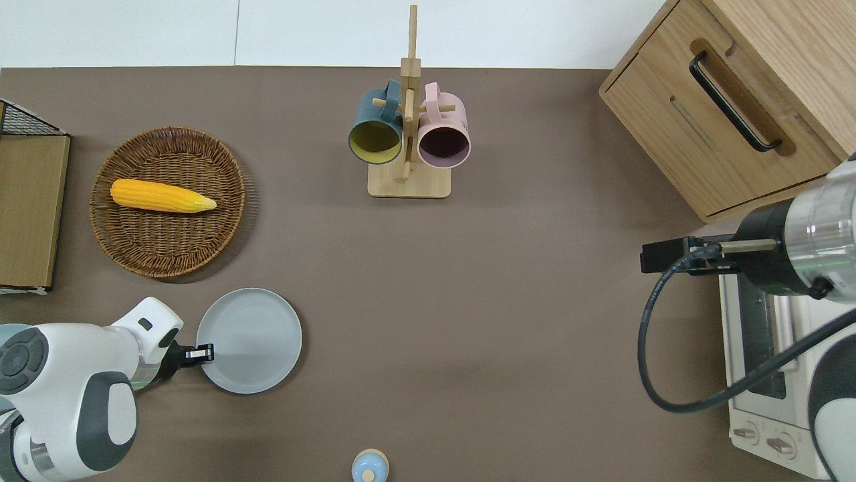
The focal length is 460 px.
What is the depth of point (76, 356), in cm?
51.7
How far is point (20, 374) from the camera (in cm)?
47.8
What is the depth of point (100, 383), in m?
0.527
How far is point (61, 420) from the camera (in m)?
0.494
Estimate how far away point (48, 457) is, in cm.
49.0
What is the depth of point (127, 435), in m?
0.544
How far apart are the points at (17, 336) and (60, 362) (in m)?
0.054
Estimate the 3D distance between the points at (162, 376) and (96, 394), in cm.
16.0
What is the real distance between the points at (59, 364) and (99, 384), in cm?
4.8
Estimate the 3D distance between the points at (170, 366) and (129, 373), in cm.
9.0
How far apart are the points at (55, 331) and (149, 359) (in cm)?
13.0
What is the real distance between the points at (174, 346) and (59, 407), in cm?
20.3
